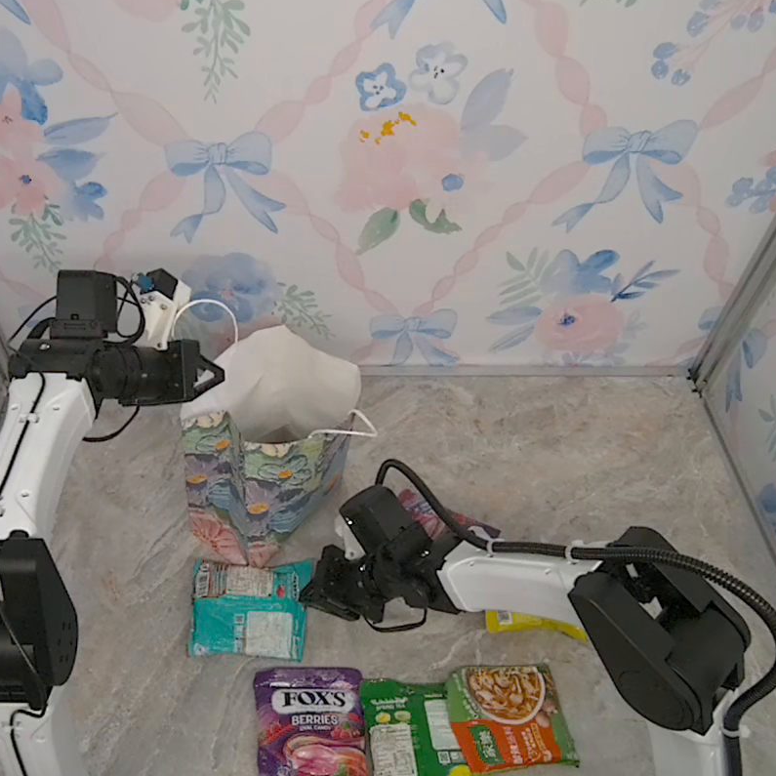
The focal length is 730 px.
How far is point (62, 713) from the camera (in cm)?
56.1
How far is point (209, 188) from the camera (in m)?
1.016
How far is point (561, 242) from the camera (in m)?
1.077
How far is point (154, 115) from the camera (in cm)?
93.3
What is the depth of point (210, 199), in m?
1.028
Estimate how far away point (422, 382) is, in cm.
122.0
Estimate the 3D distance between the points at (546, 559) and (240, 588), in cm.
44.3
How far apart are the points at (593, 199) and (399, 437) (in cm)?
44.1
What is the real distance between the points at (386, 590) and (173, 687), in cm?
29.8
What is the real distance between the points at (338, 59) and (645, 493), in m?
0.736
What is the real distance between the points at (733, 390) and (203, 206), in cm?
90.0
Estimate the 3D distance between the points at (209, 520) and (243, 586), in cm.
10.4
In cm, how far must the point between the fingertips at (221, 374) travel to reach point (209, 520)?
21.4
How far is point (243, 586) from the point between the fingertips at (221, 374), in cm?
27.5
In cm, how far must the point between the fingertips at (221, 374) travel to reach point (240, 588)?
27.6
